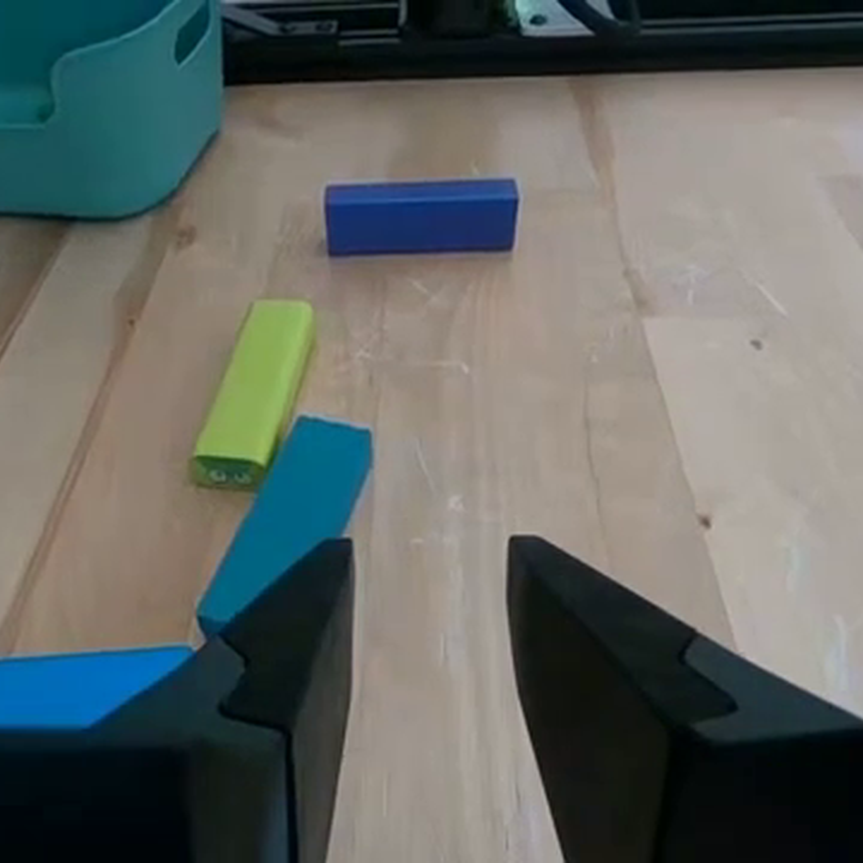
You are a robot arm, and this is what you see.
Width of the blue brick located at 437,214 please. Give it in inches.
1.1 inches
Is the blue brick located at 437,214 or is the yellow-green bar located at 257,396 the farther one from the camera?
the blue brick
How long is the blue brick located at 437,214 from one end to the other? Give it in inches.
2.9 inches
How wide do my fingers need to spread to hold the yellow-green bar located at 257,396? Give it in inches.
0.9 inches
